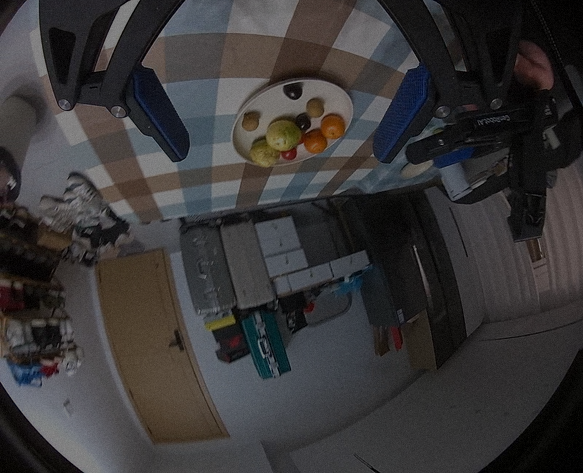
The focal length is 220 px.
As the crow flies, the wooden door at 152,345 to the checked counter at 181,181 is two hundred nineteen centimetres.
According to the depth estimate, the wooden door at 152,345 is one hundred seventy-four centimetres from the camera.
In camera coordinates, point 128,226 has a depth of one hundred thirty-eight centimetres.
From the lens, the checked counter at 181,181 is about forty-one centimetres away.
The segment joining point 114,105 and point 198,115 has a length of twenty-five centimetres.
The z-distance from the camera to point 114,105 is six centimetres.
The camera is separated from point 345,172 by sixty centimetres.
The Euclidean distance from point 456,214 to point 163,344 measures four hundred twenty-six centimetres.
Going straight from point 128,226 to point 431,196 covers three hundred fifty-nine centimetres.
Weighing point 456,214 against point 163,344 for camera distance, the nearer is point 163,344.
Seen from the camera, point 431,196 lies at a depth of two hundred seventy-one centimetres.
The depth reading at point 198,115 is twenty-seven centimetres.
